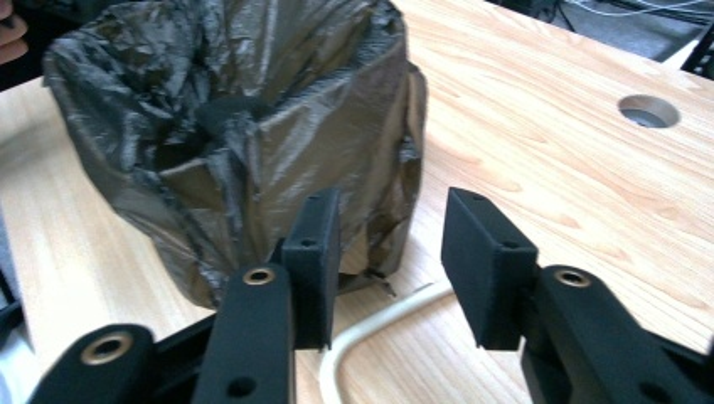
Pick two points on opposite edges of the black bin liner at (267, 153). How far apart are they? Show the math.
Physical span ≈ 17.3 cm
Endpoints: (78, 153), (421, 153)
Span in the image = 421 − 78 = 343 px
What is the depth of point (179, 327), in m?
0.251
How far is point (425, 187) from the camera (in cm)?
30.8
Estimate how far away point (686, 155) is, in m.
0.306
